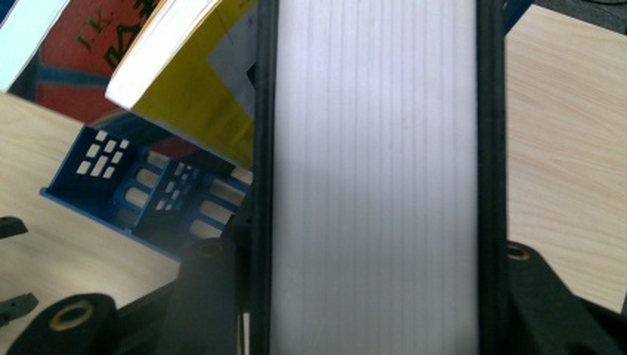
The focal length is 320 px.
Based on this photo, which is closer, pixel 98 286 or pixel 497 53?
pixel 497 53

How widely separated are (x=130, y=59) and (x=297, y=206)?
0.395ft

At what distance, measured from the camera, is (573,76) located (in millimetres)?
362

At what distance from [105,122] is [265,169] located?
0.141m

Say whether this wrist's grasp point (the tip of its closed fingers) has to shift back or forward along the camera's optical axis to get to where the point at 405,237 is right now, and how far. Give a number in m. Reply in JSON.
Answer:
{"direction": "back", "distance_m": 0.053}

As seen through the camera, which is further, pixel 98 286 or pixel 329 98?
pixel 98 286

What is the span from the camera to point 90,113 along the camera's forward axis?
0.151 m

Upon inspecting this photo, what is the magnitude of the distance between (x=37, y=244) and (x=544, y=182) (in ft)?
1.852

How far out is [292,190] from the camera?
0.060m

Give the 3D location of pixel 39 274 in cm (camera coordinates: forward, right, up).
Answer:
(35.0, -30.0, -10.7)

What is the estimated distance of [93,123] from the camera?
0.155 m

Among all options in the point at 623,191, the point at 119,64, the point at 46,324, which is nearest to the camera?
the point at 46,324

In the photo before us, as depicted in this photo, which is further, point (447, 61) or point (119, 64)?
point (119, 64)

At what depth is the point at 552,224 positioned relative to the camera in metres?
0.345

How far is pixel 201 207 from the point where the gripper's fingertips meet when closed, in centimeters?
27.5

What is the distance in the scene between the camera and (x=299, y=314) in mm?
60

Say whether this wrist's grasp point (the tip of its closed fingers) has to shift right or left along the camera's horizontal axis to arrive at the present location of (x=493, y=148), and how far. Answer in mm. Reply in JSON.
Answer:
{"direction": "right", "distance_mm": 24}

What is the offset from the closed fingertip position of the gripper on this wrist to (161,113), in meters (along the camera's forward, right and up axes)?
(0.043, -0.082, 0.037)

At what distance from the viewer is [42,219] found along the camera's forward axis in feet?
1.171

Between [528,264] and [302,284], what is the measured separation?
52 millimetres

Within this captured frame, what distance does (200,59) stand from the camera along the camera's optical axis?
15.3 cm

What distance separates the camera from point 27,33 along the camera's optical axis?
0.117 meters

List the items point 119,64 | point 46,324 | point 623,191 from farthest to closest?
1. point 623,191
2. point 119,64
3. point 46,324

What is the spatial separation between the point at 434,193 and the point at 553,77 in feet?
1.347

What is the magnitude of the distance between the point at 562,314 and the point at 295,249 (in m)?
0.049

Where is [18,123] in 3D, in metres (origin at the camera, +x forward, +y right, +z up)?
(0.370, -0.341, 0.062)

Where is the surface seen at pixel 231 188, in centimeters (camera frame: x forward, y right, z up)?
(35.5, -9.0, -1.3)
